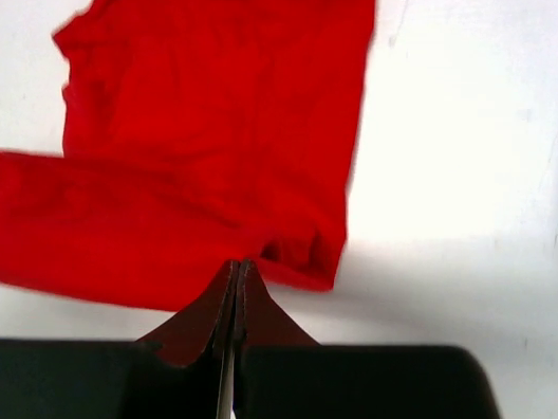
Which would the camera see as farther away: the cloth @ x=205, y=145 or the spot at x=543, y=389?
the cloth @ x=205, y=145

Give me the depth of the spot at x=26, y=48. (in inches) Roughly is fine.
approx. 16 inches

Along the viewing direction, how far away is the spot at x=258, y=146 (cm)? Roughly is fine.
approx. 31 centimetres

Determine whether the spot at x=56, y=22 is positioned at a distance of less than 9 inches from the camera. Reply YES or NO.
NO

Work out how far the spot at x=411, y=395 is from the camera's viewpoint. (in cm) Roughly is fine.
approx. 3 centimetres

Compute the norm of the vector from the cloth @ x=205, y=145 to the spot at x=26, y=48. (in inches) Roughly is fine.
approx. 9 inches

